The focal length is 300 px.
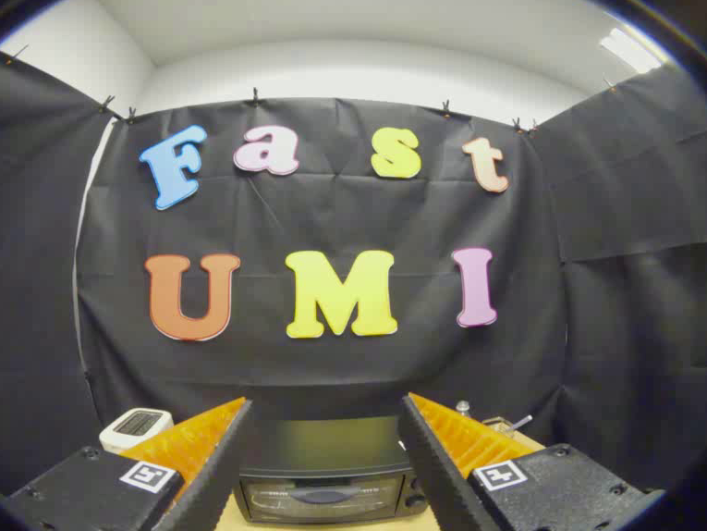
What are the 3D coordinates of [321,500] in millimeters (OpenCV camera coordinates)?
(-36, 365, 290)

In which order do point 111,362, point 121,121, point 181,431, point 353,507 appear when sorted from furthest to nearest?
1. point 121,121
2. point 111,362
3. point 353,507
4. point 181,431

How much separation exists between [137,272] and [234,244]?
34.1 centimetres

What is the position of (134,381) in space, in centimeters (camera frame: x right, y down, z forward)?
(-67.3, 39.8, 68.6)

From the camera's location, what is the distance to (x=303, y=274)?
886 millimetres

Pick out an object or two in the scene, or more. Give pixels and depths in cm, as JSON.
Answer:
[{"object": "dark screen", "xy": [136, 426], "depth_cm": 41.7}]

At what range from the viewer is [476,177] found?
1.068m

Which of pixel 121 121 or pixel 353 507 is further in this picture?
pixel 121 121

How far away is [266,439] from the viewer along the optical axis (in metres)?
0.441

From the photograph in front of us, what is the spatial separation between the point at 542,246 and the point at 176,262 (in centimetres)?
128.9

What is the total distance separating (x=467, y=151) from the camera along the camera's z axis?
1096 millimetres

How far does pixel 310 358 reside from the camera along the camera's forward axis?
81.5 cm

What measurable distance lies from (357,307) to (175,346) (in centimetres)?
56.6

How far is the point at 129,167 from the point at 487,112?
64.10 inches

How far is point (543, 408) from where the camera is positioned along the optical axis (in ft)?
2.808

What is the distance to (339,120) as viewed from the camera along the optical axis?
1.046 metres

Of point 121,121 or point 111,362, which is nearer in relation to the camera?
point 111,362

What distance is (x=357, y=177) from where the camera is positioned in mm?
995
